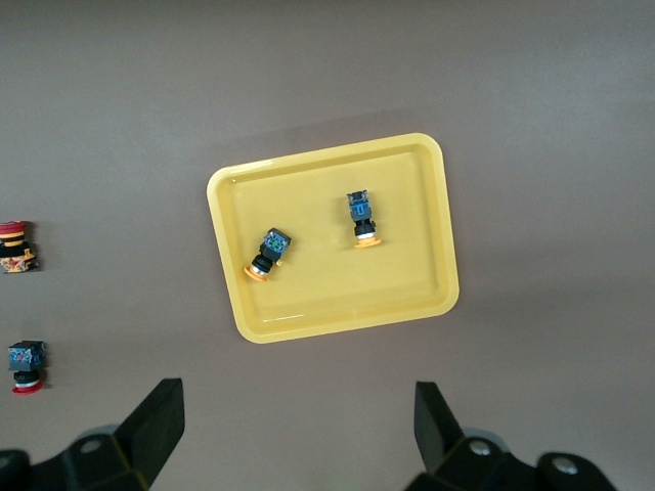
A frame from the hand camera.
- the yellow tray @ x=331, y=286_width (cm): 33.3
